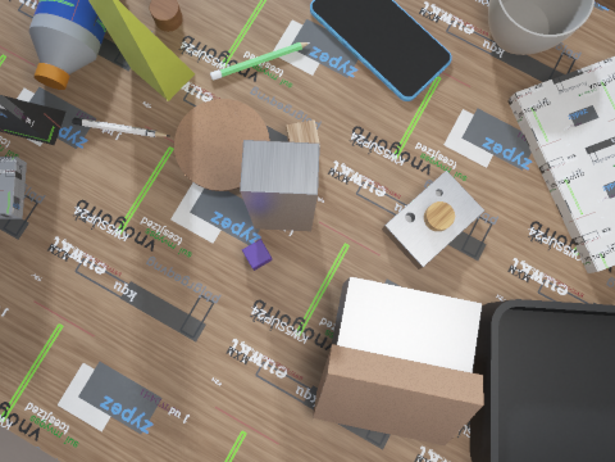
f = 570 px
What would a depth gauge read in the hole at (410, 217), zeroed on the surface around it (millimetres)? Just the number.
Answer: 16
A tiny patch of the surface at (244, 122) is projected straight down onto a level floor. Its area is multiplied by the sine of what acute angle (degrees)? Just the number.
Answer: 90
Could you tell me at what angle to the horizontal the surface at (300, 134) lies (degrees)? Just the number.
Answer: 0
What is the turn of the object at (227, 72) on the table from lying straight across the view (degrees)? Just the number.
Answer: 21
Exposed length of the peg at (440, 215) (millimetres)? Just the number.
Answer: 13
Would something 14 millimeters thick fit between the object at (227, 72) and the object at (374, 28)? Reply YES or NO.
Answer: YES
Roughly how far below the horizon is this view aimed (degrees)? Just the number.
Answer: 80
